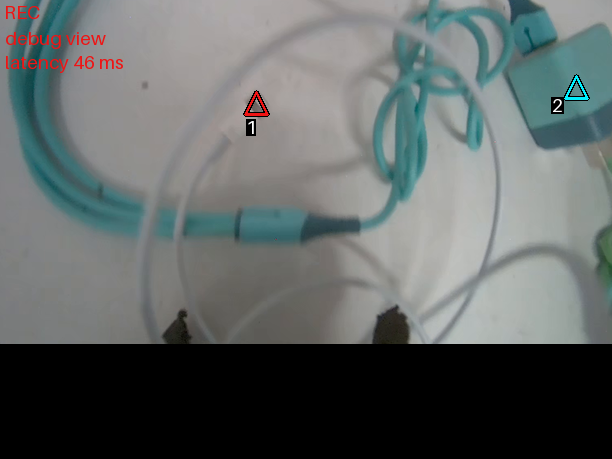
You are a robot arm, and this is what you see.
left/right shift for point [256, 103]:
Left 0.008 m.
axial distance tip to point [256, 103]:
0.054 m.
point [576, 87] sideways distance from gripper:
Right 0.136 m.
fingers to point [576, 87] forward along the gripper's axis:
0.065 m.
